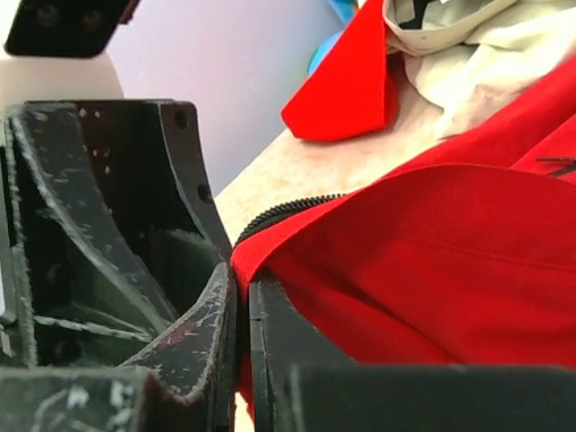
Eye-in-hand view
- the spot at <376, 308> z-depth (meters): 0.159
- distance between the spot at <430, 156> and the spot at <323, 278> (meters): 0.354
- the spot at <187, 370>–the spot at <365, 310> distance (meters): 0.090
